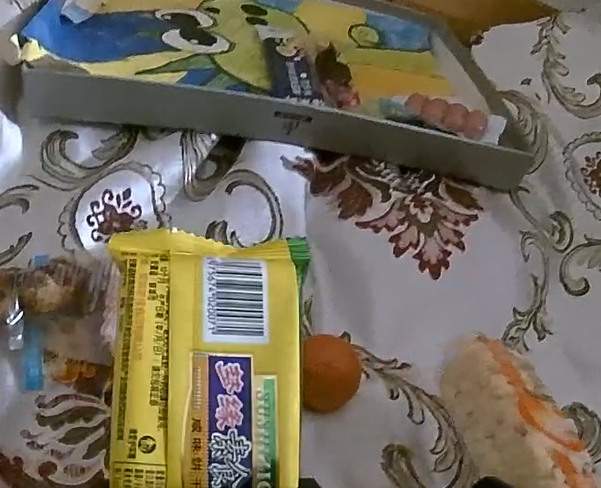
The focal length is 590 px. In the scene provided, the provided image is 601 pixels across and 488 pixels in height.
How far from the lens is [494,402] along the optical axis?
0.203 metres

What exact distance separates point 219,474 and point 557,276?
335 mm

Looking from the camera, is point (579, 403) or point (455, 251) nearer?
point (579, 403)

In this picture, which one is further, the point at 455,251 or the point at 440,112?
the point at 440,112

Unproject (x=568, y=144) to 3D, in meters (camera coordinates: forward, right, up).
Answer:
(0.450, 0.224, 0.090)

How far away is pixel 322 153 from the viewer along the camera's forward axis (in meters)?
0.388

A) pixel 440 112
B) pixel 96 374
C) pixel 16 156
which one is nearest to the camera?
pixel 96 374

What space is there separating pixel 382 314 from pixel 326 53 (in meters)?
0.225

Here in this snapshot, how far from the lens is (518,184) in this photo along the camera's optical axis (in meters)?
0.420

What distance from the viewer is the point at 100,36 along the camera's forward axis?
421 millimetres

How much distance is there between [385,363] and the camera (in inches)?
12.47

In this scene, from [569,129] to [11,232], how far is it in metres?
0.431

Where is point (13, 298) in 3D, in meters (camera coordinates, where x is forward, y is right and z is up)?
(0.235, -0.125, -0.021)

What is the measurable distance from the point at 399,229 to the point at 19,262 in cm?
21.9

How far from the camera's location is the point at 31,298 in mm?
237

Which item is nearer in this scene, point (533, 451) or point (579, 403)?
point (533, 451)

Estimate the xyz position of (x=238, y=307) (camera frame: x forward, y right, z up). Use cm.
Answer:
(15.0, -1.6, -1.6)

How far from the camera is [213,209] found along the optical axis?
1.066 ft

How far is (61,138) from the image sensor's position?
34.3 centimetres

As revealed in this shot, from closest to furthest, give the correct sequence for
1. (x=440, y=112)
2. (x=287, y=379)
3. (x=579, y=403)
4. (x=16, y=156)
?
(x=287, y=379) < (x=579, y=403) < (x=16, y=156) < (x=440, y=112)

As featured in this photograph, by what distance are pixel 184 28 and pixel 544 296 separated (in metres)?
0.348

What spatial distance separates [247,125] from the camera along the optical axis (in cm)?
36.1

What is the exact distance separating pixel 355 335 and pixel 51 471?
0.180 metres
